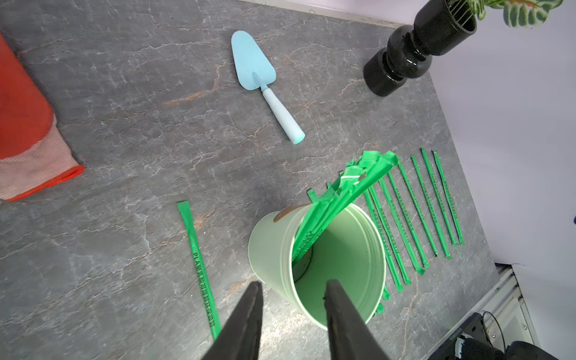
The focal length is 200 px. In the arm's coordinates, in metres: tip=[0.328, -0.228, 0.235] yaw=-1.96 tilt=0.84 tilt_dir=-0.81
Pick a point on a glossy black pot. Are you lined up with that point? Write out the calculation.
Glossy black pot: at (445, 21)
Going straight down, the gripper lands at: (227, 256)
Offset right in the picture ~ 0.288 m
Offset up in the picture ~ 0.339 m
Picture right, in the arm's axes = (cos(yaw), sin(yaw)) = (cos(-1.96), sin(-1.96)) = (-0.379, -0.925)
Picture up, in the arm's axes = (-sin(yaw), cos(yaw)) = (0.925, -0.379)
Move = offset right * picture right + offset up * picture up = 0.288 * (-0.379, -0.925) + 0.339 * (0.925, -0.379) = (0.204, -0.395) m
Goal = tip + move = (0.328, -0.228) + (0.204, -0.395) = (0.532, -0.623) m
Length of the move = sqrt(0.204**2 + (-0.395)**2) = 0.445 m
Lined up (within 0.02 m)? 0.445 >= 0.02, so no
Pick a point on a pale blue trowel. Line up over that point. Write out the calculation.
Pale blue trowel: at (255, 69)
Going straight down, the gripper lands at: (227, 256)
Offset right in the picture ~ 0.020 m
Offset up in the picture ~ 0.288 m
Picture right, in the arm's axes = (cos(yaw), sin(yaw)) = (cos(-1.96), sin(-1.96)) = (-0.379, -0.925)
Picture up, in the arm's axes = (-sin(yaw), cos(yaw)) = (0.925, -0.379)
Move = offset right * picture right + offset up * picture up = 0.020 * (-0.379, -0.925) + 0.288 * (0.925, -0.379) = (0.259, -0.128) m
Goal = tip + move = (0.328, -0.228) + (0.259, -0.128) = (0.587, -0.356) m
Length of the move = sqrt(0.259**2 + (-0.128)**2) = 0.289 m
Lined up already (within 0.02 m)? 0.289 >= 0.02, so no
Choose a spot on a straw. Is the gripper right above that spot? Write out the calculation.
Straw: at (183, 205)
Going straight down, the gripper lands at: (227, 256)
Offset right in the picture ~ -0.063 m
Offset up in the picture ~ 0.063 m
Picture right, in the arm's axes = (cos(yaw), sin(yaw)) = (cos(-1.96), sin(-1.96)) = (-0.379, -0.925)
Picture up, in the arm's axes = (-sin(yaw), cos(yaw)) = (0.925, -0.379)
Move = offset right * picture right + offset up * picture up = -0.063 * (-0.379, -0.925) + 0.063 * (0.925, -0.379) = (0.082, 0.034) m
Goal = tip + move = (0.328, -0.228) + (0.082, 0.034) = (0.410, -0.194) m
Length of the move = sqrt(0.082**2 + 0.034**2) = 0.089 m
Lined up (within 0.02 m)? 0.089 >= 0.02, so no
